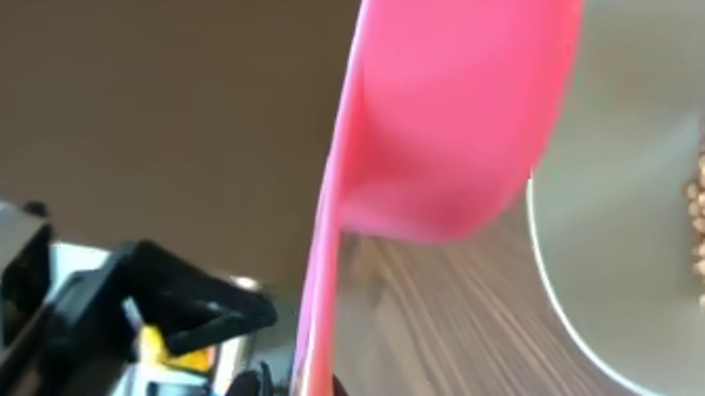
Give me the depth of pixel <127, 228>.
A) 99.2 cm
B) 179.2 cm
A

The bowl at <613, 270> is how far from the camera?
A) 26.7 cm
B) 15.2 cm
A

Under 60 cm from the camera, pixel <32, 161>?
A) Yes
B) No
B

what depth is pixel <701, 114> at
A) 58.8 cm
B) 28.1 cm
B

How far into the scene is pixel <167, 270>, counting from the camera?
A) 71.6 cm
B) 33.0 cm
B

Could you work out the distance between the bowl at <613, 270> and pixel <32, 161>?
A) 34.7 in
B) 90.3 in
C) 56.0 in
A

